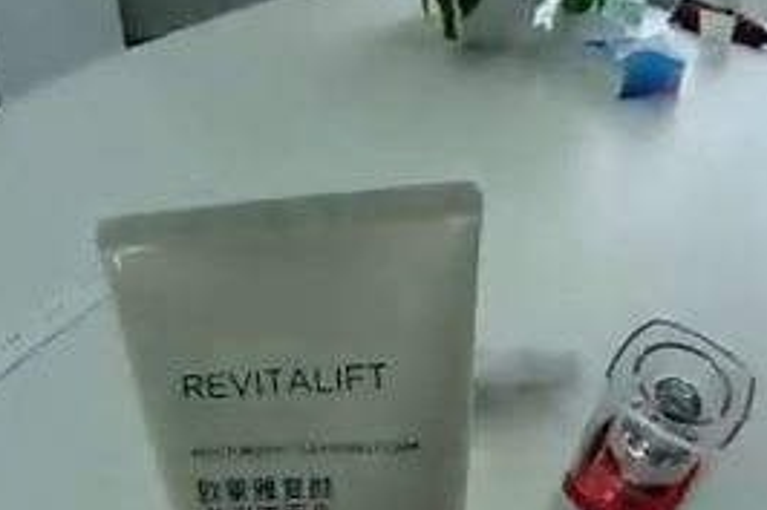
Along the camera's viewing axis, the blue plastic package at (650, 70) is 0.657 m out.
